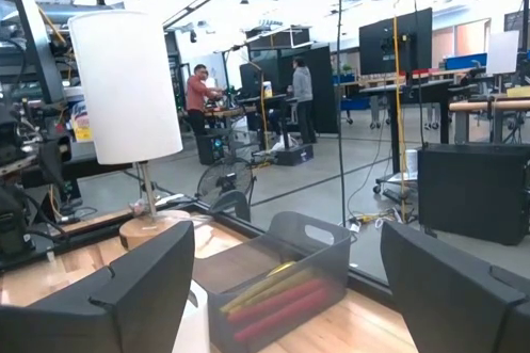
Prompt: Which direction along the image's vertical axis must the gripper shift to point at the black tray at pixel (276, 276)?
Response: I'd say down.

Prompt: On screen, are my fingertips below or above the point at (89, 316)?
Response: In the image, the fingertips are above the point at (89, 316).

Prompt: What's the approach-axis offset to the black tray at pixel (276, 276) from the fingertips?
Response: Roughly 0.203 m.

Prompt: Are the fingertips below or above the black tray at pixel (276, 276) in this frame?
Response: The fingertips appear above the black tray at pixel (276, 276) in the frame.

